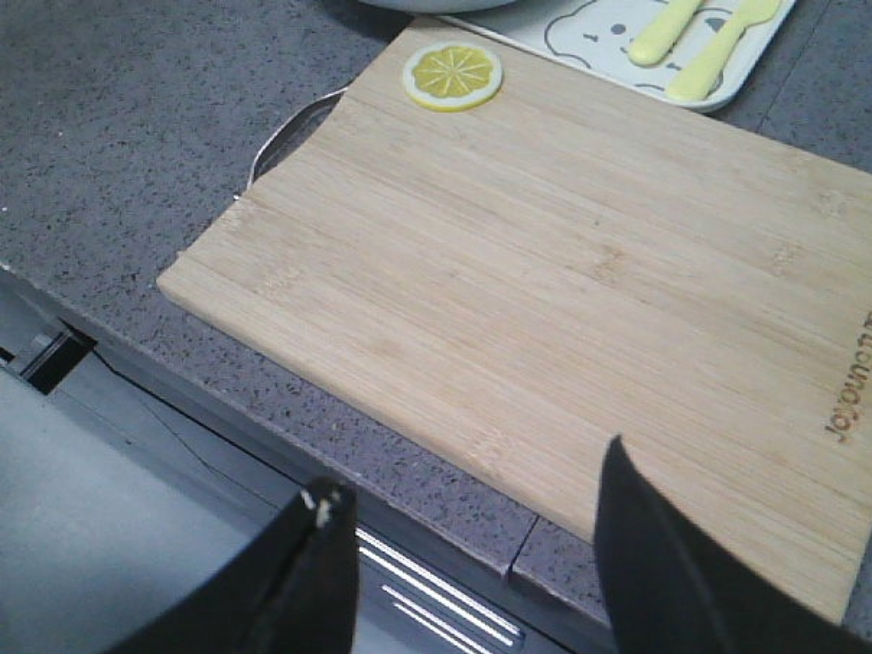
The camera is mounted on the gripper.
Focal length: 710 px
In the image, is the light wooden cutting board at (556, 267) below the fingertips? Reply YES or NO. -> NO
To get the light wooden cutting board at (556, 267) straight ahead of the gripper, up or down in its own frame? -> down
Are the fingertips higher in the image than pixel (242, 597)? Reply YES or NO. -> YES
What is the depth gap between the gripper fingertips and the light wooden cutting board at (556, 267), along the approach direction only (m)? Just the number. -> 0.236
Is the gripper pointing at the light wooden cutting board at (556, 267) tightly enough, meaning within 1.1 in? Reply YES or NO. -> NO
